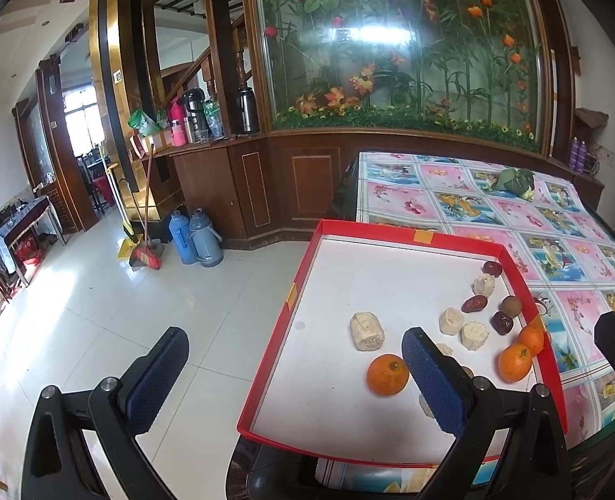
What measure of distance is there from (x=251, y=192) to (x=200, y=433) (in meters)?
1.299

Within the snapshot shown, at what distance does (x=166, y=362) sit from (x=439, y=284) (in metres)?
0.267

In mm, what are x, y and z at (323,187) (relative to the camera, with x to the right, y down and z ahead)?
(93, -369, 1478)

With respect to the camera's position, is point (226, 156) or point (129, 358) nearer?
point (129, 358)

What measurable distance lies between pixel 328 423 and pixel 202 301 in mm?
1338

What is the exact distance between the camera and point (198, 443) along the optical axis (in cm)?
68.9

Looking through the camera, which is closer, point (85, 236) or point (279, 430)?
point (279, 430)

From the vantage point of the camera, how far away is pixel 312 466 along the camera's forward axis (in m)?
0.126

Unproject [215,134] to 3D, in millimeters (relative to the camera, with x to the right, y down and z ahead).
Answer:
(-570, -732, 1412)

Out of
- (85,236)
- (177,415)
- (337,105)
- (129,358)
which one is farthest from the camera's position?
(85,236)

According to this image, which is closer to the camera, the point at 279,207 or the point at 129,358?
the point at 129,358

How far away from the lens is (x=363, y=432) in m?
0.141

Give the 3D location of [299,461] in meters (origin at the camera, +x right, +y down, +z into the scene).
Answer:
(-0.003, 0.143, 0.129)

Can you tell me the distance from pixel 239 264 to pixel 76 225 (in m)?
2.730

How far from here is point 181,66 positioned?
11.423 ft

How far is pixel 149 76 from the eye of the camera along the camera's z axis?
4.389ft

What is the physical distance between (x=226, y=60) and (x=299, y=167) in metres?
0.835

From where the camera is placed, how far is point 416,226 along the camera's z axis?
1.224 feet

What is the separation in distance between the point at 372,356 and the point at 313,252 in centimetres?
13.9

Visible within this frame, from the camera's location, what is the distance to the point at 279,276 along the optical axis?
1468mm

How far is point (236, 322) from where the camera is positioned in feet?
3.949

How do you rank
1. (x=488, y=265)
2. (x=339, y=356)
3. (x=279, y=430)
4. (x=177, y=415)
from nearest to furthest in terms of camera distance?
1. (x=279, y=430)
2. (x=339, y=356)
3. (x=488, y=265)
4. (x=177, y=415)

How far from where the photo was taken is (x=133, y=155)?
4.719 feet
